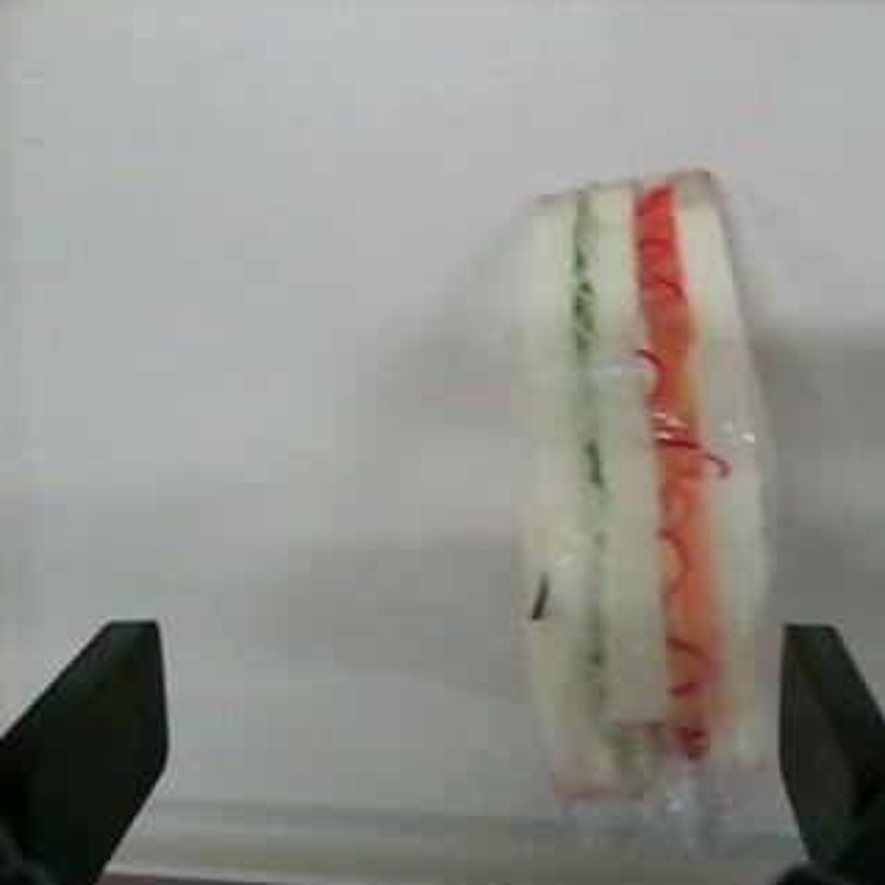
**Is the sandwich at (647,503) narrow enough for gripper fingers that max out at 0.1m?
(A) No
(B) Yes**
B

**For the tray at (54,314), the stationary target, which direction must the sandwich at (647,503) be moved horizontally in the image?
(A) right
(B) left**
B

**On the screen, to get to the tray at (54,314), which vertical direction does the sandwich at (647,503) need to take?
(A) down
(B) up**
B

